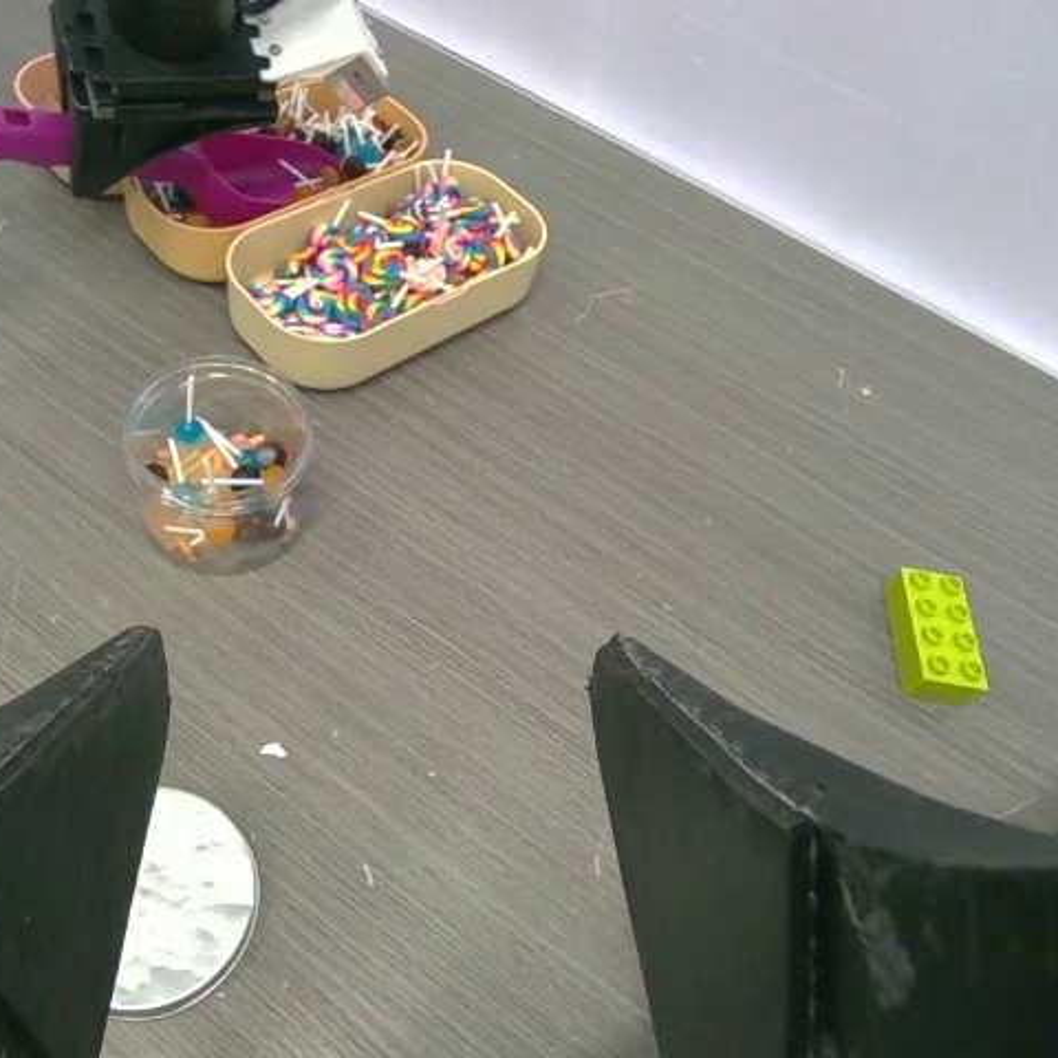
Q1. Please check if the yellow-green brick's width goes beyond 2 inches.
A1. No.

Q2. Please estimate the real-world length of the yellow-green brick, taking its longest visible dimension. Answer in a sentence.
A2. The physical length of the yellow-green brick comes to roughly 2.6 inches.

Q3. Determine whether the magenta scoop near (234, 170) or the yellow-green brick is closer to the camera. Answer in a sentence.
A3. From the camera's viewpoint, the closer of the magenta scoop near (234, 170) and the yellow-green brick is the yellow-green brick.

